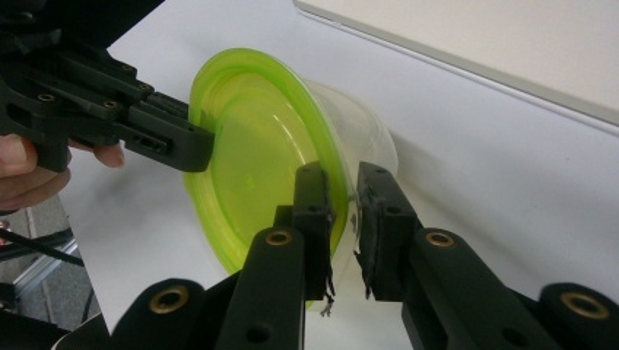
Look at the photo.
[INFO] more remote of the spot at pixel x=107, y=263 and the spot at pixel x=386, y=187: the spot at pixel x=107, y=263
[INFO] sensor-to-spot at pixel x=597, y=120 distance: 15.7 cm
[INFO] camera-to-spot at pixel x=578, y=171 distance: 15.2 cm
